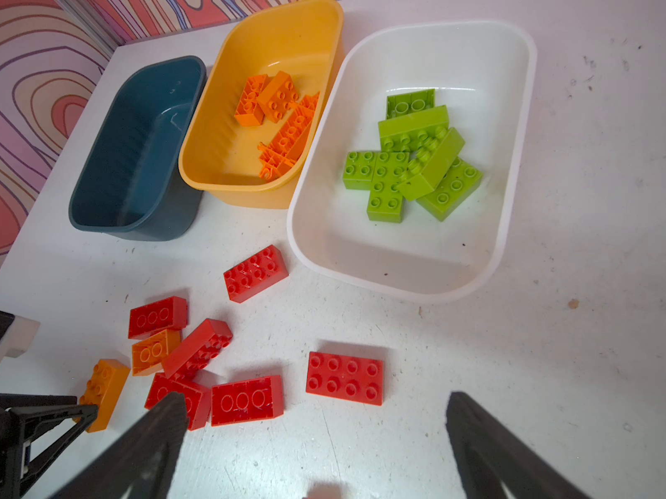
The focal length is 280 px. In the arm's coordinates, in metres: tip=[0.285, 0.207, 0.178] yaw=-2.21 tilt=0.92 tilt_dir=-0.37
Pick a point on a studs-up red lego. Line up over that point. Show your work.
Studs-up red lego: at (349, 378)
Going straight down, the gripper lands at: (371, 388)
Gap right in the image ≈ -0.019 m
Gap up in the image ≈ 0.007 m
Image right, in the arm's axes = (cos(yaw), sin(yaw)) = (cos(-2.21), sin(-2.21)) = (-0.597, -0.803)
Image up, in the arm's axes = (-sin(yaw), cos(yaw)) = (0.803, -0.597)
Move = gap right × image right + gap up × image up = -0.019 × (-0.597, -0.803) + 0.007 × (0.803, -0.597) = (0.017, 0.011) m
New position = tip + move = (0.285, 0.207) + (0.017, 0.011) = (0.302, 0.218) m
Length of the move = √(0.017² + 0.011²) = 0.02025 m
Lined up already (within 0.02 m)? 0.02025 ≥ 0.02, so no
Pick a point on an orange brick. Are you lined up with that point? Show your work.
Orange brick: at (110, 373)
Going straight down, the gripper lands at: (371, 388)
Gap right in the image ≈ -0.287 m
Gap up in the image ≈ 0.014 m
Image right, in the arm's axes = (cos(yaw), sin(yaw)) = (cos(-2.21), sin(-2.21)) = (-0.597, -0.803)
Image up, in the arm's axes = (-sin(yaw), cos(yaw)) = (0.803, -0.597)
Move = gap right × image right + gap up × image up = -0.287 × (-0.597, -0.803) + 0.014 × (0.803, -0.597) = (0.183, 0.222) m
New position = tip + move = (0.285, 0.207) + (0.183, 0.222) = (0.468, 0.429) m
Length of the move = √(0.183² + 0.222²) = 0.288 m
Lined up (within 0.02 m)? 0.288 ≥ 0.02, so no
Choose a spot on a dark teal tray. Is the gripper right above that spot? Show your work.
Dark teal tray: at (132, 200)
Going straight down, the gripper lands at: (371, 388)
Gap right in the image ≈ -0.336 m
Gap up in the image ≈ 0.240 m
Image right, in the arm's axes = (cos(yaw), sin(yaw)) = (cos(-2.21), sin(-2.21)) = (-0.597, -0.803)
Image up, in the arm's axes = (-sin(yaw), cos(yaw)) = (0.803, -0.597)
Move = gap right × image right + gap up × image up = -0.336 × (-0.597, -0.803) + 0.240 × (0.803, -0.597) = (0.393, 0.127) m
New position = tip + move = (0.285, 0.207) + (0.393, 0.127) = (0.678, 0.334) m
Length of the move = √(0.393² + 0.127²) = 0.413 m
Lined up (within 0.02 m)? 0.413 ≥ 0.02, so no
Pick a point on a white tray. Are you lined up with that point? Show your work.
White tray: at (424, 260)
Going straight down, the gripper lands at: (371, 388)
Gap right in the image ≈ 0.055 m
Gap up in the image ≈ 0.099 m
Image right, in the arm's axes = (cos(yaw), sin(yaw)) = (cos(-2.21), sin(-2.21)) = (-0.597, -0.803)
Image up, in the arm's axes = (-sin(yaw), cos(yaw)) = (0.803, -0.597)
Move = gap right × image right + gap up × image up = 0.055 × (-0.597, -0.803) + 0.099 × (0.803, -0.597) = (0.047, -0.103) m
New position = tip + move = (0.285, 0.207) + (0.047, -0.103) = (0.332, 0.104) m
Length of the move = √(0.047² + (-0.103)²) = 0.113 m
Lined up (within 0.02 m)? 0.113 ≥ 0.02, so no
